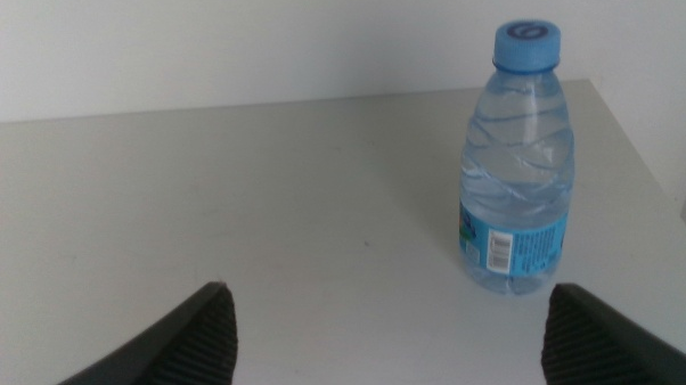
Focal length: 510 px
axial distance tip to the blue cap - 0.159 m.
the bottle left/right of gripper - Right.
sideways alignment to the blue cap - 0.072 m to the right.
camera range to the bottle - 0.280 m.
